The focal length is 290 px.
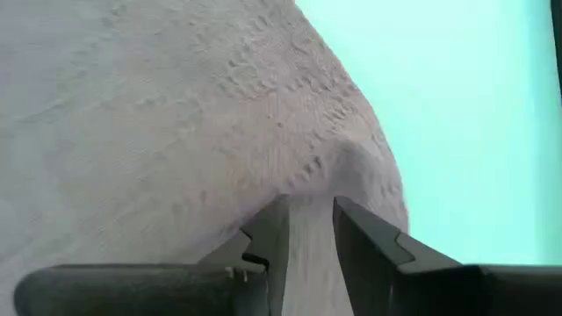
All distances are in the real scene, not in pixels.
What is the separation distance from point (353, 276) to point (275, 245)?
30mm

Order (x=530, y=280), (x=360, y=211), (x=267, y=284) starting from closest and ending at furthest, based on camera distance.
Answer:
1. (x=530, y=280)
2. (x=267, y=284)
3. (x=360, y=211)

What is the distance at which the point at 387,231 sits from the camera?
2.90 inches

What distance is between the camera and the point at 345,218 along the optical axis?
8.8 cm

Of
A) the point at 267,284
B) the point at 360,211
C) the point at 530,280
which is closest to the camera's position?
the point at 530,280

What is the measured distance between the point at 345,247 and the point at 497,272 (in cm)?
5.6

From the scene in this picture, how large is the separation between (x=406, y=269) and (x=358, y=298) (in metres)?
0.028

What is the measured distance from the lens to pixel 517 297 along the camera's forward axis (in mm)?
34

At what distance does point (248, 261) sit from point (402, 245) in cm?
3.6

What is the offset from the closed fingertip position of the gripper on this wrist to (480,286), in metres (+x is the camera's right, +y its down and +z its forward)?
(0.015, -0.002, -0.073)

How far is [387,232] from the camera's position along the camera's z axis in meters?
0.073

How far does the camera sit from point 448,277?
0.043 meters

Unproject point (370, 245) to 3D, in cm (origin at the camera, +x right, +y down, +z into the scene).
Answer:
(2.2, 2.1, 7.0)

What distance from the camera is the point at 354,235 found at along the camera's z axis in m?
0.081

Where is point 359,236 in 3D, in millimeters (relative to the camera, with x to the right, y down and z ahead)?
(21, 21, 77)

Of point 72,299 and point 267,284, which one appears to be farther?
point 267,284

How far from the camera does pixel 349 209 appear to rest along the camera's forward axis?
0.294ft

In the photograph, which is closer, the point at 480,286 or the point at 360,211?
the point at 480,286

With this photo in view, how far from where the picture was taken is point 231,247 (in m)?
0.065

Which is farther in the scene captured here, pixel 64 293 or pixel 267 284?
pixel 267 284

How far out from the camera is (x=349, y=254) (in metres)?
0.085

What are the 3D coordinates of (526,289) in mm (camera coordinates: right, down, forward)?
(29, 16, 34)

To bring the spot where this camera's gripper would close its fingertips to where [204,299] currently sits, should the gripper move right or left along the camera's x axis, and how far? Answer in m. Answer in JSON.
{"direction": "left", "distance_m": 0.020}

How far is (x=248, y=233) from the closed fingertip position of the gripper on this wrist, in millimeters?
41

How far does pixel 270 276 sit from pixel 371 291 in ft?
0.089
